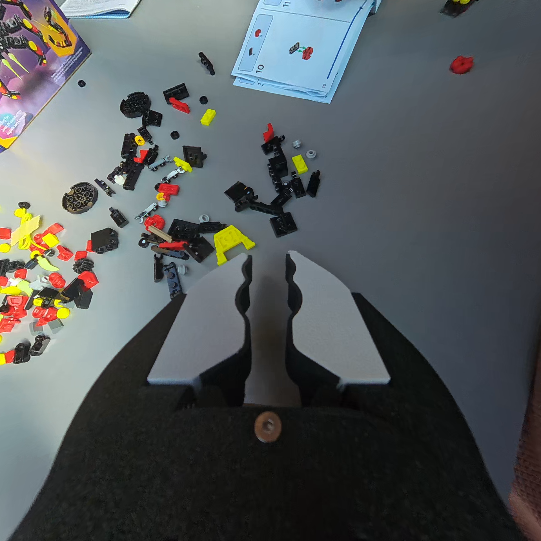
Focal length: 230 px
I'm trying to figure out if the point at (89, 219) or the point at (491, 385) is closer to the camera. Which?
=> point at (491, 385)
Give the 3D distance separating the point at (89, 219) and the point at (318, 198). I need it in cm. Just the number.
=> 20.0
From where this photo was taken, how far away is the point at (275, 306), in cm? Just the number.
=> 15.7
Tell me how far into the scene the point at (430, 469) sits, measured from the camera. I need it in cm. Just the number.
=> 4.3
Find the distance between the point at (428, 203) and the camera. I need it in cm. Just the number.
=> 16.5
